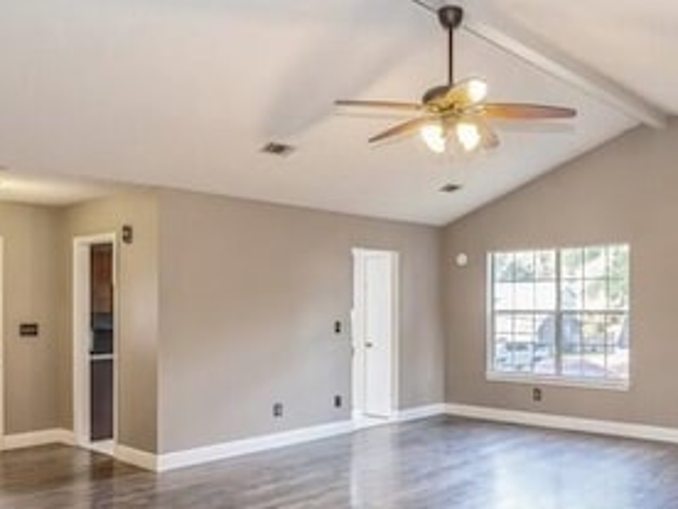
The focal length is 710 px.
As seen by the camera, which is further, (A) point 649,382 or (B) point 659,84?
(A) point 649,382

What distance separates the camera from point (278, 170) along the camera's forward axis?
6.36 metres

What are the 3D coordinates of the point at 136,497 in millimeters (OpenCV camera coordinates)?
(-1455, 1796, 5287)

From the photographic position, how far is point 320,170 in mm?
6506

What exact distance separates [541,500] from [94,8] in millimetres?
4041

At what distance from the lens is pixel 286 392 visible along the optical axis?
7.12 m

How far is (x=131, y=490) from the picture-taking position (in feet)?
18.1

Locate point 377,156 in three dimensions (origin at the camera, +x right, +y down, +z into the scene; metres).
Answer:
(0.37, -0.85, 6.42)

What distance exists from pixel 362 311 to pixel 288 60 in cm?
476

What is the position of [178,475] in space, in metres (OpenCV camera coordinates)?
(-1.29, 1.83, 5.91)

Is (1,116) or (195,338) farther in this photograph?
(195,338)

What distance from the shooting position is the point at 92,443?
288 inches

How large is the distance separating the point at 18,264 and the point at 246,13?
4636 mm

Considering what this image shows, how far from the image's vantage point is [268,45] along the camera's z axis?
4.37 metres

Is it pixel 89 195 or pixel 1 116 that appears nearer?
pixel 1 116

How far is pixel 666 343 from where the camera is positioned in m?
6.71

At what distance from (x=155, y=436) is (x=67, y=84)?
3004 mm

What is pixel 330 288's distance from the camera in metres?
7.62

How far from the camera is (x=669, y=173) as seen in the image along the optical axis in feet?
22.2

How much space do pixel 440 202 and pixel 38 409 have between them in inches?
187

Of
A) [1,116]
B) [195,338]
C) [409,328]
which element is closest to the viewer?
[1,116]

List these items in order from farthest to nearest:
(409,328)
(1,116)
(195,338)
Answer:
(409,328) → (195,338) → (1,116)

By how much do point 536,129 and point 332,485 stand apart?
11.9ft
